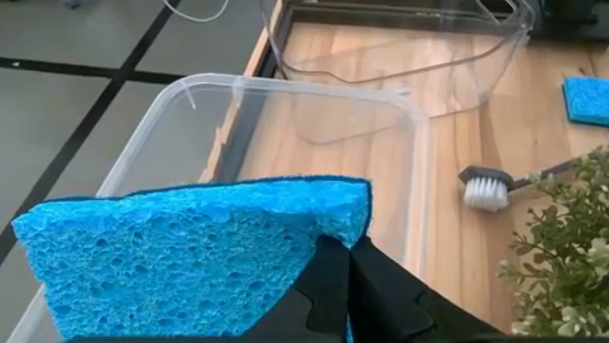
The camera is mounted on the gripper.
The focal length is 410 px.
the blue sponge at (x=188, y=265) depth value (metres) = 0.121
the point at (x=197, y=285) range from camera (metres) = 0.123
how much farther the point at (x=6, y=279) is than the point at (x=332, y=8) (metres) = 0.713
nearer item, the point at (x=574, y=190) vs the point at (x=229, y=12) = point at (x=574, y=190)
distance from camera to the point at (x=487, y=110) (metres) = 0.466
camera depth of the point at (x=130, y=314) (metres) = 0.129
